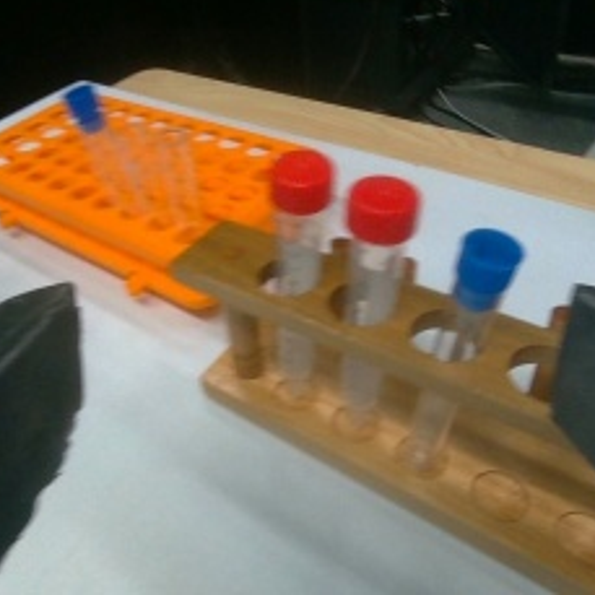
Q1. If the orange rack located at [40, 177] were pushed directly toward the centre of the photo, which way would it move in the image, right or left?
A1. right

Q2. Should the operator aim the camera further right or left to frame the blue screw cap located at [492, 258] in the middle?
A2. right

